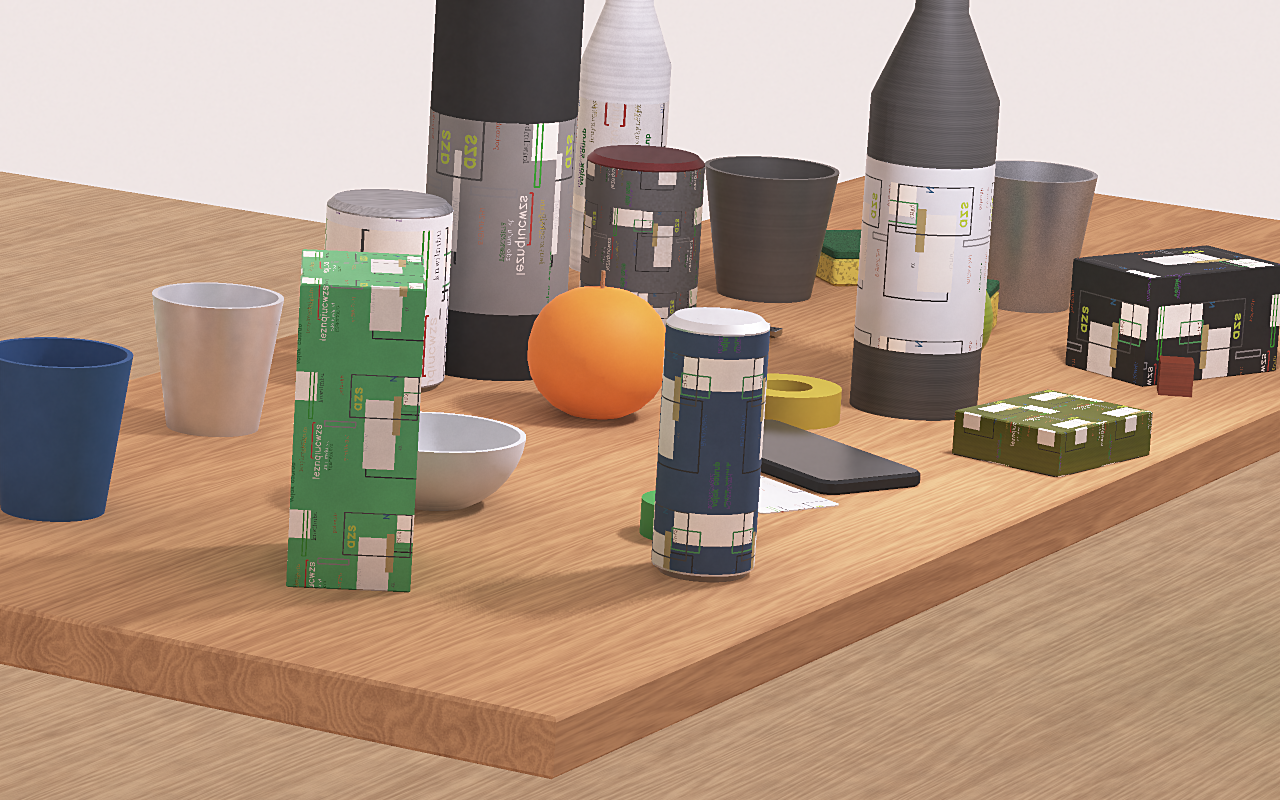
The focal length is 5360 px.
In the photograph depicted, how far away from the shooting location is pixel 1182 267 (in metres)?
3.307

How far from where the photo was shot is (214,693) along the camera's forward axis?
255.2 centimetres

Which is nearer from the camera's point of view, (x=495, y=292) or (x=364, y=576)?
(x=364, y=576)

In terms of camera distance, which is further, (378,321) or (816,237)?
(816,237)

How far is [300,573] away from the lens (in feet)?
8.758

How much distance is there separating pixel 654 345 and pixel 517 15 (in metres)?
0.221

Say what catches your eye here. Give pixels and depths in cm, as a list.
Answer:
- phone (828, 463): 298.2 cm
- block (1175, 376): 325.7 cm

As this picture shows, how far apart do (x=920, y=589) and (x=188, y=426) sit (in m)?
0.447

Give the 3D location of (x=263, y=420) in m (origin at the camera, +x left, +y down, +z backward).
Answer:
(0.214, 0.012, -3.041)

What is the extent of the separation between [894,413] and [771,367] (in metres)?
0.144

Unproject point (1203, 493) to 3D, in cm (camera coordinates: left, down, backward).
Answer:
(-73.9, 12.3, -702.6)

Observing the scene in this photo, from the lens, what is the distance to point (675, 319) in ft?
8.916

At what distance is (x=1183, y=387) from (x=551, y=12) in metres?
0.455

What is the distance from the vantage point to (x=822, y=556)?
9.193 feet

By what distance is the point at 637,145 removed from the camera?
337.7 centimetres

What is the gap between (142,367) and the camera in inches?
291.32

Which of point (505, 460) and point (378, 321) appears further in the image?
point (505, 460)

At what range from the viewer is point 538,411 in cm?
310.8
